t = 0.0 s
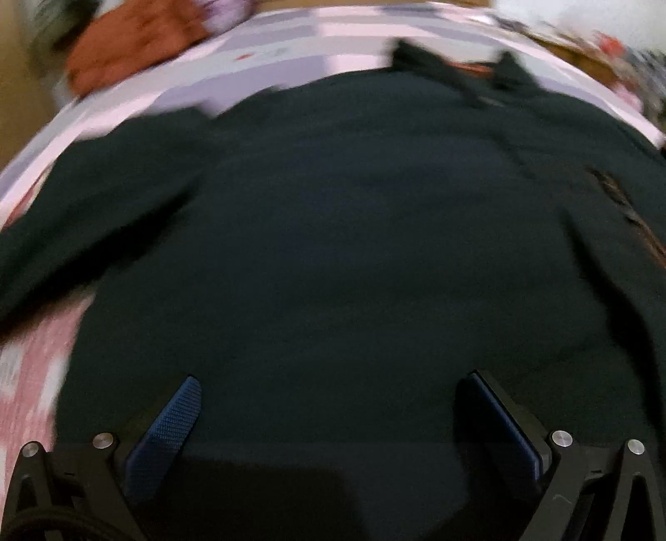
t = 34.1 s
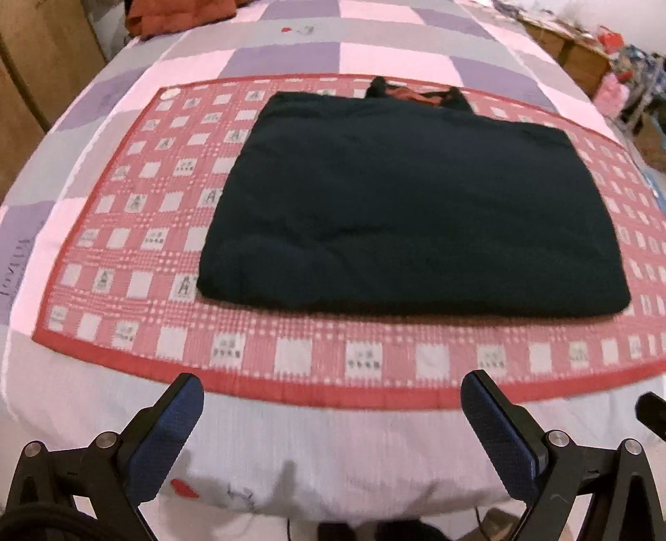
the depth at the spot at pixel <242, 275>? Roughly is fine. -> 282 mm
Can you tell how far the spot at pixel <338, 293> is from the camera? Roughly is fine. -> 273 mm
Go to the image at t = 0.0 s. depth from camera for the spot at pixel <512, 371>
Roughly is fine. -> 88 mm
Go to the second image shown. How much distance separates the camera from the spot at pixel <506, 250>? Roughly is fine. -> 270 mm
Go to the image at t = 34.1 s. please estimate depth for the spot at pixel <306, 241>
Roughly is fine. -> 295 mm
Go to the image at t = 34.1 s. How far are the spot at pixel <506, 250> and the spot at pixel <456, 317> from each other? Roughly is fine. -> 109 mm
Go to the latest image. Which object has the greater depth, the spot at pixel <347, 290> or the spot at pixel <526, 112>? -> the spot at pixel <526, 112>
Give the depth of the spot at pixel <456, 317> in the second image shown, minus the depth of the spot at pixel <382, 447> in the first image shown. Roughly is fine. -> 192 mm
